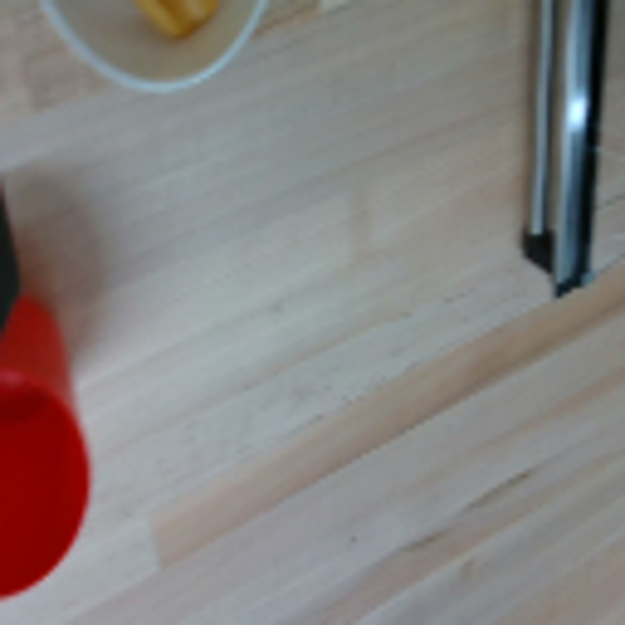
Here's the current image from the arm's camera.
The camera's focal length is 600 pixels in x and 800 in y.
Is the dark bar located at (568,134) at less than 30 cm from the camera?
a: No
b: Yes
a
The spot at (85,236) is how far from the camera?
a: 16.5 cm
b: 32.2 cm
b
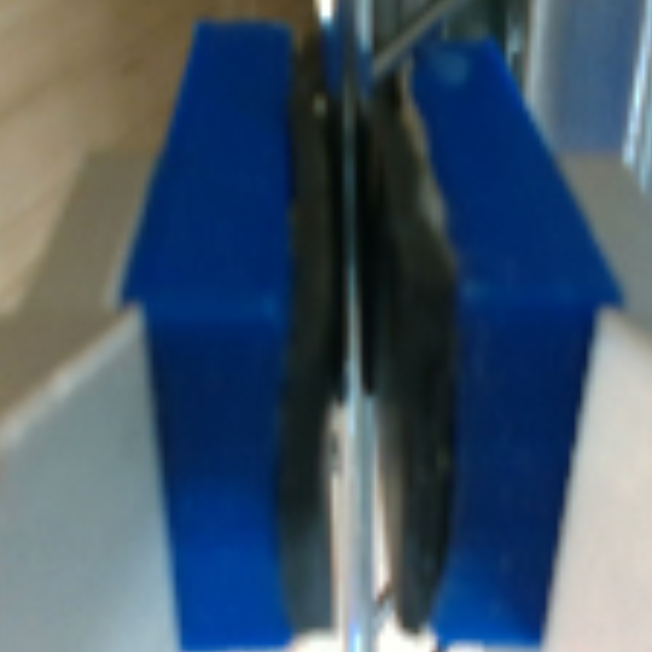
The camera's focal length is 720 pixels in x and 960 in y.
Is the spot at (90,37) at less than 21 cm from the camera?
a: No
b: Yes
b
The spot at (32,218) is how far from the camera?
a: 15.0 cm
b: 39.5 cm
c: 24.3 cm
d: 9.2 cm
a
